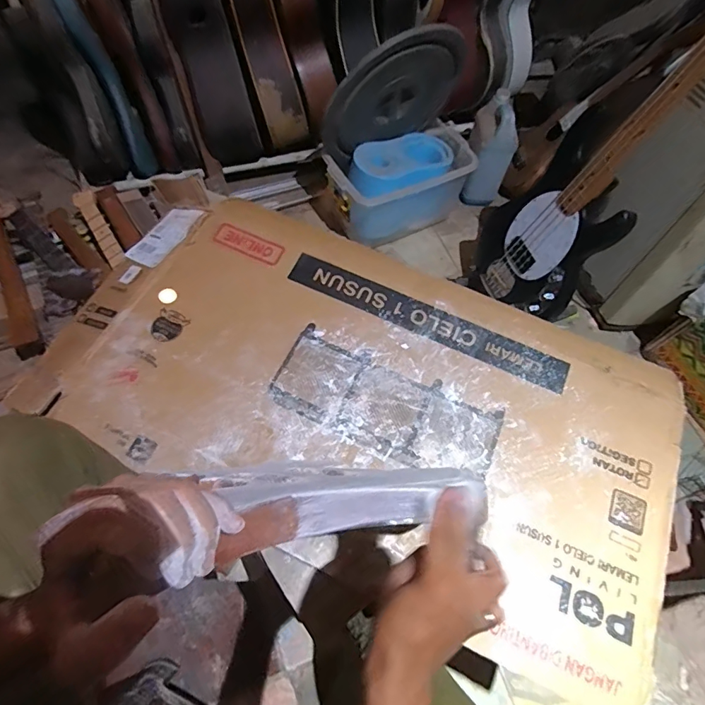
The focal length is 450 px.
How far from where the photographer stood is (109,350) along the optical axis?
731mm

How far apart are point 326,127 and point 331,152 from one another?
98mm

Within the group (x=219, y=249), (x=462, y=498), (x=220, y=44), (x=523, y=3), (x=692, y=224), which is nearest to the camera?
(x=462, y=498)

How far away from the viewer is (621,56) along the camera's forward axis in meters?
1.34

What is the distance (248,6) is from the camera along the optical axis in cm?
111.1

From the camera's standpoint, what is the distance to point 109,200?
1.25 metres

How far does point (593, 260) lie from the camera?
50.43 inches

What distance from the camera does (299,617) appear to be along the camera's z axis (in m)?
0.93

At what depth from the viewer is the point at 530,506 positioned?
2.170 feet

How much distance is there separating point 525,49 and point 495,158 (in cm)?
40.8

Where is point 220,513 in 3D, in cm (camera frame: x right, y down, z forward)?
(-7.9, 9.7, 27.0)

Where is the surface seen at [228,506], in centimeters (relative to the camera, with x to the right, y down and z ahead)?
(-7.6, 9.5, 27.7)

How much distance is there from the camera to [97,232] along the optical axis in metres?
1.21

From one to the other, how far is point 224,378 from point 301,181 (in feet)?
3.33

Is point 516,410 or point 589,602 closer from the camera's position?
point 589,602

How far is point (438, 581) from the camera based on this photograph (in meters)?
0.37

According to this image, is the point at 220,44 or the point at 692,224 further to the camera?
the point at 220,44

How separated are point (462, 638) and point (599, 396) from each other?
509 millimetres

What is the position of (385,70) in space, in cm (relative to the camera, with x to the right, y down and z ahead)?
(7.8, -67.4, 107.3)

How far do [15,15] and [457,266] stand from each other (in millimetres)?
1303

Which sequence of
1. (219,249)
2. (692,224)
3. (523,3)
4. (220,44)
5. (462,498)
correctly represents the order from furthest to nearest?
1. (523,3)
2. (220,44)
3. (692,224)
4. (219,249)
5. (462,498)

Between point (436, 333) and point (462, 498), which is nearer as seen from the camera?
point (462, 498)

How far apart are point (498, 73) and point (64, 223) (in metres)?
1.39
